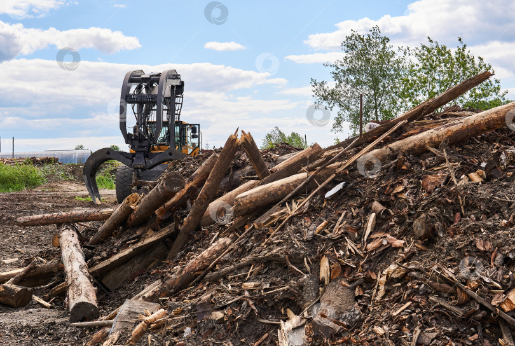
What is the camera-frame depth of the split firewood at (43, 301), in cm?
576.2
